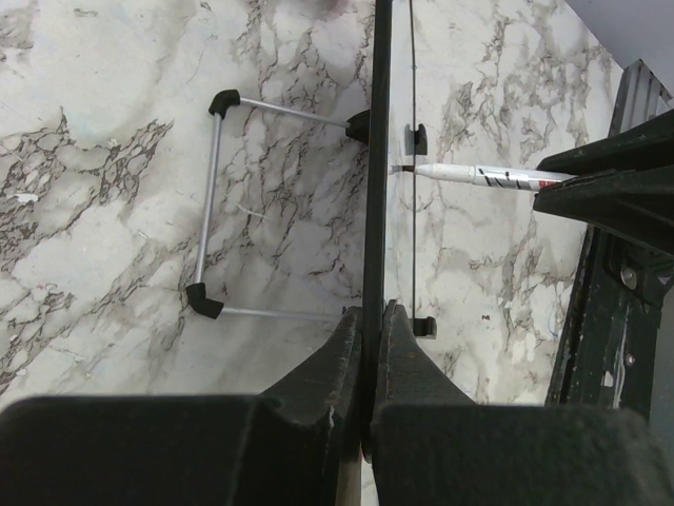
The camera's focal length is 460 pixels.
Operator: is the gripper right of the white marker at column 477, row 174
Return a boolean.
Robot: False
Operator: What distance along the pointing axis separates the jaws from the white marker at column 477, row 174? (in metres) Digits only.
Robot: 0.092
